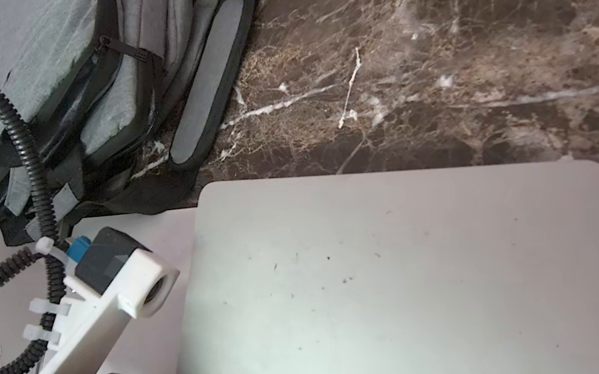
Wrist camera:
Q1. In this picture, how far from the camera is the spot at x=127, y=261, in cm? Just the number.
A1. 21.8

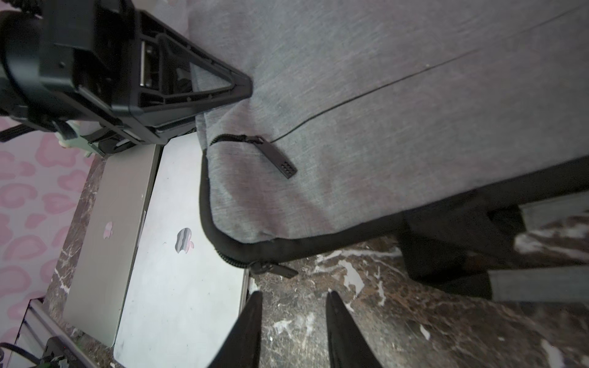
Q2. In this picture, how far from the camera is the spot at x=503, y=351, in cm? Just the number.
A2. 12.4

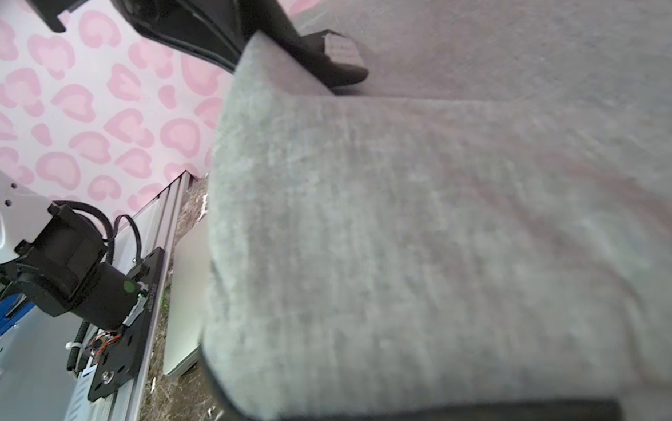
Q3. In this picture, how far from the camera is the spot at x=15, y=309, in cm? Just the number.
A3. 78.5

